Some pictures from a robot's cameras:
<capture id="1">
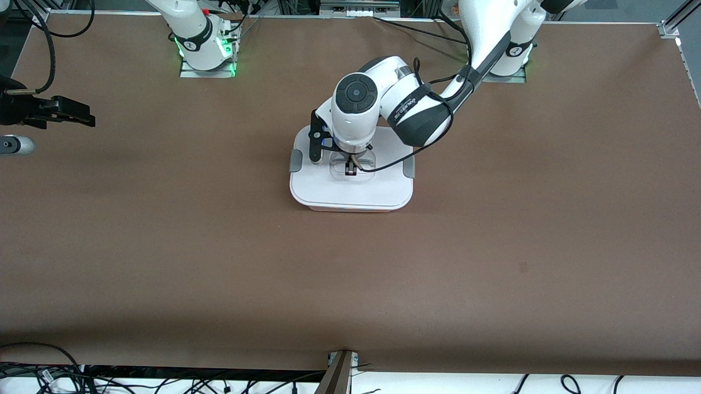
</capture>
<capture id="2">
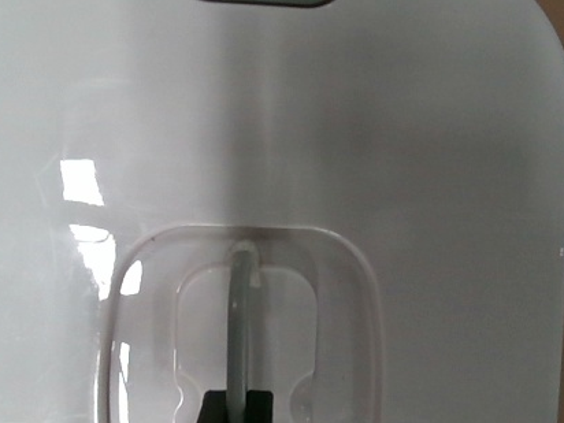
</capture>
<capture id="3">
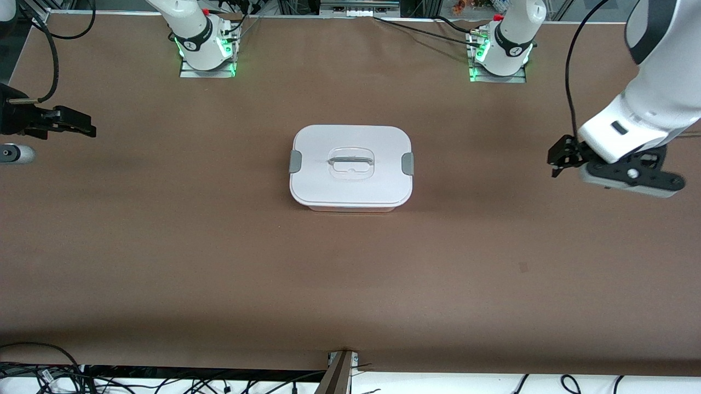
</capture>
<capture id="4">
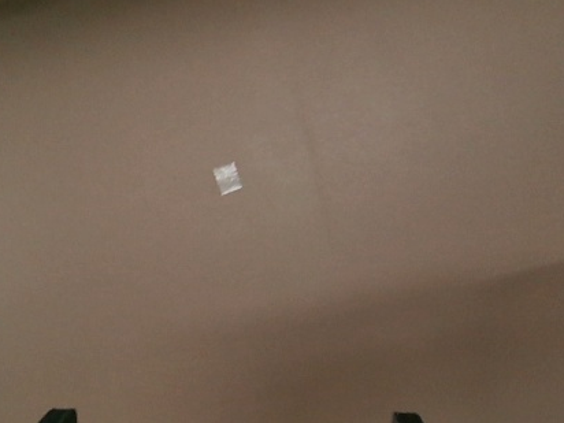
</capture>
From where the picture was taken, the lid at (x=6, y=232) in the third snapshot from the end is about 19 cm away.
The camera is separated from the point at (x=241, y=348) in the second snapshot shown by 17 cm.
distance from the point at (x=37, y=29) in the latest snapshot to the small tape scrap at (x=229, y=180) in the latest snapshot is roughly 27 cm
